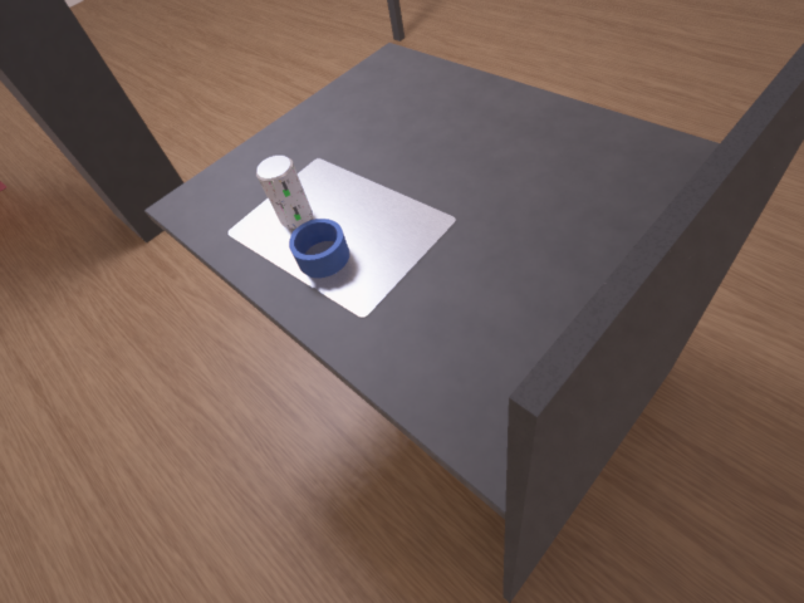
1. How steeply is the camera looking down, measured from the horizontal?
53 degrees.
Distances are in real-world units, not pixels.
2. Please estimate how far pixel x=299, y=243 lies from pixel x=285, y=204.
0.08 meters.
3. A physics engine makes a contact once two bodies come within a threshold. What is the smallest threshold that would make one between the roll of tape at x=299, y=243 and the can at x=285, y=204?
0.05 meters.
